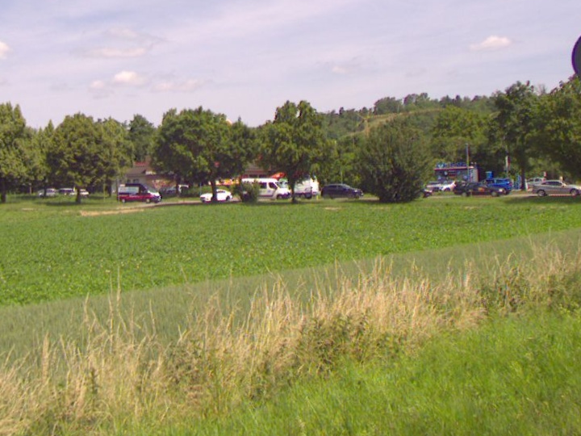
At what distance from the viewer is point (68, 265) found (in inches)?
1011

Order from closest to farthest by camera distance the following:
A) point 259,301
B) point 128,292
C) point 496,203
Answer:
point 259,301, point 128,292, point 496,203

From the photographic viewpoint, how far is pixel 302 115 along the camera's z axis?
242ft

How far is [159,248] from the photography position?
109 feet

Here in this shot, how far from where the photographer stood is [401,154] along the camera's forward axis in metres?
71.4

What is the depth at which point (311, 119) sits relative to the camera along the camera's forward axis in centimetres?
7445

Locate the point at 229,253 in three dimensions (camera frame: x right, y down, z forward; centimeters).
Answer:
(-228, 125, 2970)

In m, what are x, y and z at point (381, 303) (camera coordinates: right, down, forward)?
(1.65, 1.53, 16.03)

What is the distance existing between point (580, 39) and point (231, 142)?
67.4 metres

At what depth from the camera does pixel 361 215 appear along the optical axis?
5490cm

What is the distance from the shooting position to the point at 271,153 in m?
73.5

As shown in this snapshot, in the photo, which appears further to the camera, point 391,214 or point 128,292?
point 391,214

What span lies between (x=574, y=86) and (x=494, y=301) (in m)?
60.4

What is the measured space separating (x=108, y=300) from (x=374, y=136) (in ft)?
190

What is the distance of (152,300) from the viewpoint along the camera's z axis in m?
16.7

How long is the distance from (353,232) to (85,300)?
1040 inches

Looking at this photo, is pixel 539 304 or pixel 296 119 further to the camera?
pixel 296 119

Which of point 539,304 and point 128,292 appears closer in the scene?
point 539,304

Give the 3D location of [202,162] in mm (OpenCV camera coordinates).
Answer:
(-8407, -5023, 75948)

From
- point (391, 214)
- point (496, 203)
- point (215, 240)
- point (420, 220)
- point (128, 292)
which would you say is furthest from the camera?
point (496, 203)

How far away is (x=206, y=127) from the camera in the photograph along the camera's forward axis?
76585mm

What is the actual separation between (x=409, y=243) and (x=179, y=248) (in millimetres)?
9255

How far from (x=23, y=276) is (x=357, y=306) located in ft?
36.6
